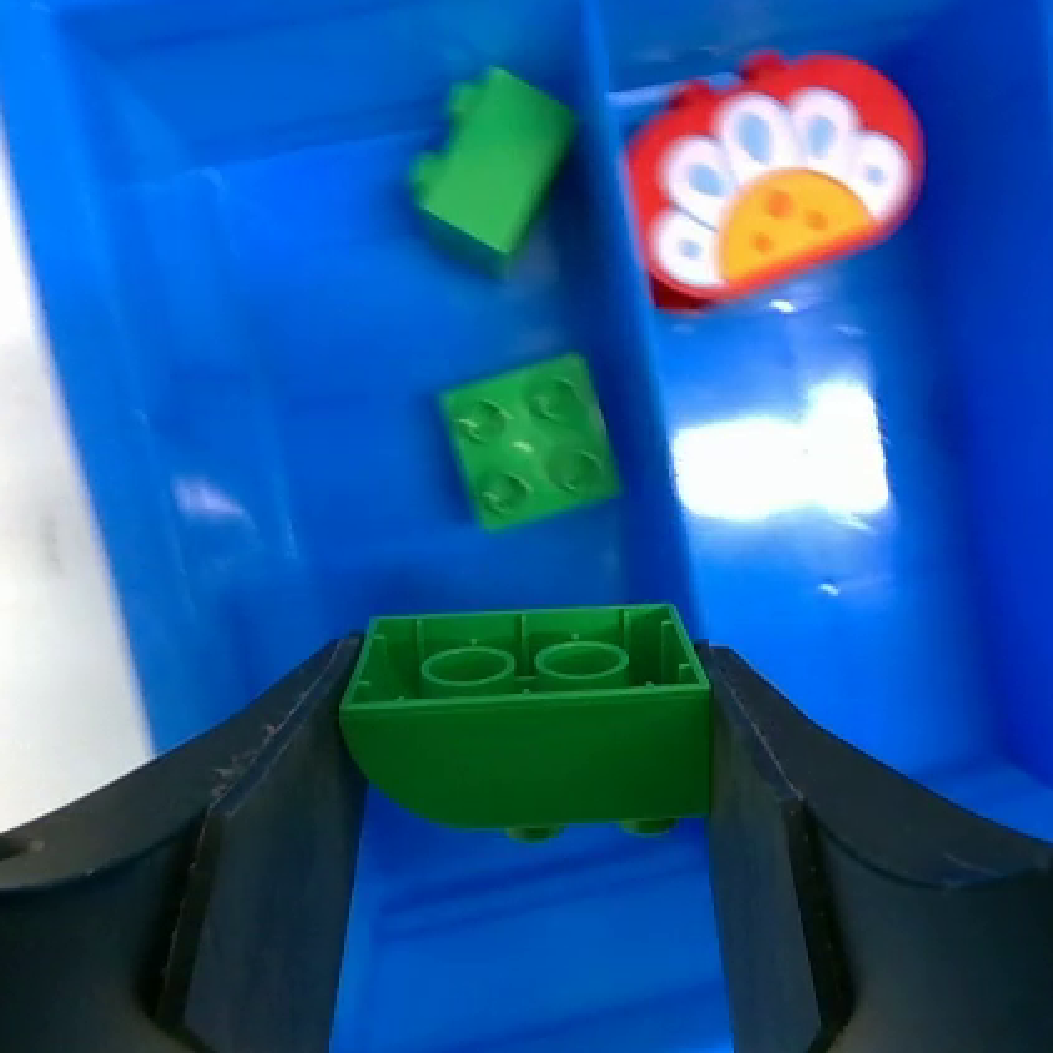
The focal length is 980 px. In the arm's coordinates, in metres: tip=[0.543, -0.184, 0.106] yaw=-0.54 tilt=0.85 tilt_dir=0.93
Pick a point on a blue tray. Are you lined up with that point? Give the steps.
Blue tray: at (1009, 482)
Spot straight below the gripper: (534, 661)
Offset right in the picture ≈ 0.110 m
Offset up in the picture ≈ 0.028 m
Picture right, in the arm's axes = (cos(yaw), sin(yaw)) = (cos(-0.54), sin(-0.54)) = (0.858, -0.514)
Picture up, in the arm's axes = (-sin(yaw), cos(yaw)) = (0.514, 0.858)
Move = offset right × picture right + offset up × picture up = 0.110 × (0.858, -0.514) + 0.028 × (0.514, 0.858) = (0.109, -0.033) m
New position = tip + move = (0.543, -0.184) + (0.109, -0.033) = (0.652, -0.217) m
Distance to move = √(0.109² + (-0.033)²) = 0.114 m
Lined up (within 0.02 m)? 0.114 ≥ 0.02, so no
